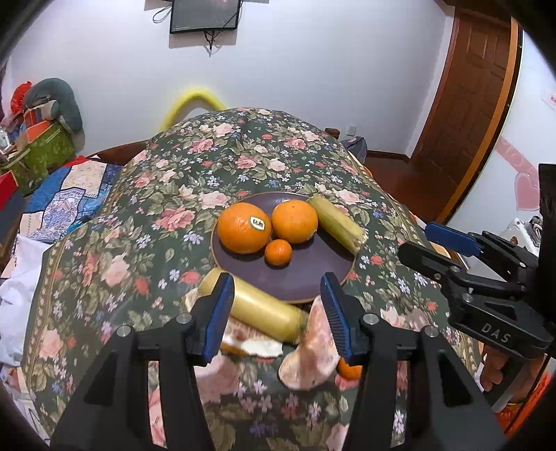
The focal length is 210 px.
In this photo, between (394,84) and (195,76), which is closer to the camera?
(195,76)

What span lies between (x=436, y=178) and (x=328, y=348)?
2195 millimetres

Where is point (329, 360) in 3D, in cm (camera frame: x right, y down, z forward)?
(4.7, 12.7, 16.6)

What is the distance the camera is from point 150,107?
41.36 inches

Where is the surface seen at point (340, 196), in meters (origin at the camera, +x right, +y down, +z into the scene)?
(0.123, -0.054, 0.410)

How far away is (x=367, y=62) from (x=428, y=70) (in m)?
0.814

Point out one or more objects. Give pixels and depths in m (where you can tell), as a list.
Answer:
- small tangerine [278,252]: 0.253 m
- dark purple plate [306,278]: 0.257 m
- wooden door [466,104]
- loose tangerine [349,369]: 0.160 m

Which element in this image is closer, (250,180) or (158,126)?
(250,180)

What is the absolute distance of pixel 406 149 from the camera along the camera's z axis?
1.990 meters

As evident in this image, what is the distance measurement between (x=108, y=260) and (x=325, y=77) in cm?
161.7

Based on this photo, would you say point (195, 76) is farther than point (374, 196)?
Yes

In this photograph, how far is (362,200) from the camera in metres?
0.407

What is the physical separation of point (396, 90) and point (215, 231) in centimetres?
201.2

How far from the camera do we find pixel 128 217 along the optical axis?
0.262 m

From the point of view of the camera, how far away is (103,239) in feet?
0.762

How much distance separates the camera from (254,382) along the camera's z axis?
158mm

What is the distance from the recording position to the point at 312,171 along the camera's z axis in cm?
45.4

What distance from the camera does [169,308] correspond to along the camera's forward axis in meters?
0.201
